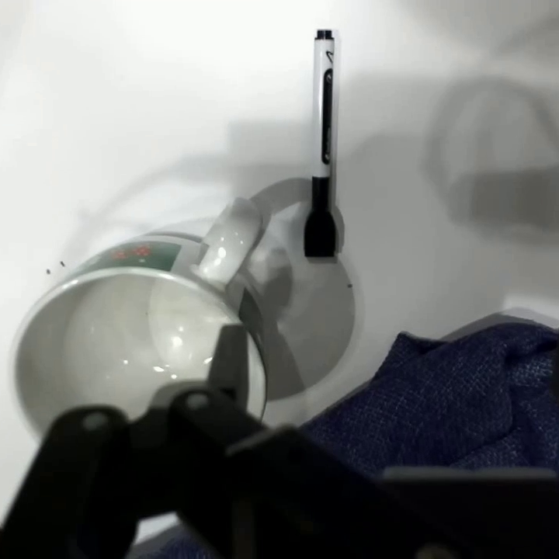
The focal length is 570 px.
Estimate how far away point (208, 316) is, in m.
0.319
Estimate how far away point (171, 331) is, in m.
0.322
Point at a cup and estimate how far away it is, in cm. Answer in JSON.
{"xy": [117, 335], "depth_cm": 30.8}
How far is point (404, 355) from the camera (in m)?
0.351
